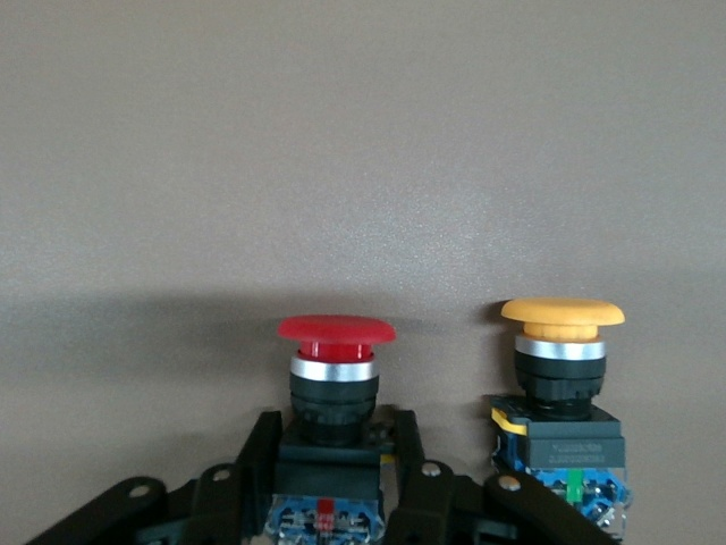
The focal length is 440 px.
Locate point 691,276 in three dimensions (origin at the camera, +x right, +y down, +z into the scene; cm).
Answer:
(12.9, 0.1, 17.1)

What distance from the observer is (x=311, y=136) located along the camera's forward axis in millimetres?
164

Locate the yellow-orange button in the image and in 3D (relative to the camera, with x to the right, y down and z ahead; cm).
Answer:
(565,375), at (6.4, 3.2, 14.0)

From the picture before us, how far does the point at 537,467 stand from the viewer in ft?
0.446

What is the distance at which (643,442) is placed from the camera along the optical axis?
169mm

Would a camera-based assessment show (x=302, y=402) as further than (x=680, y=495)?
No

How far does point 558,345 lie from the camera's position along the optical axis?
0.140 metres

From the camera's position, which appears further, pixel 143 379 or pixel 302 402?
pixel 143 379

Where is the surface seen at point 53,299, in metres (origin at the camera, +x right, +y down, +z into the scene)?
(-0.113, 0.009, 0.157)

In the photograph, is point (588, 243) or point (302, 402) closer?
point (302, 402)

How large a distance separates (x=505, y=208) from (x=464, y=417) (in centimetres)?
8.1

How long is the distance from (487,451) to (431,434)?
0.022 metres

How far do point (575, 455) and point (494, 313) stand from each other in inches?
2.13

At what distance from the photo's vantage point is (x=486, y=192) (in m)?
0.167

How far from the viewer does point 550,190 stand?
0.169 m

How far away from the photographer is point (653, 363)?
0.557ft

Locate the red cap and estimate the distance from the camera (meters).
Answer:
(338, 329), 0.135 meters

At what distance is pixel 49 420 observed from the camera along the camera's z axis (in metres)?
0.156

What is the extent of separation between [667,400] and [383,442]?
0.116m
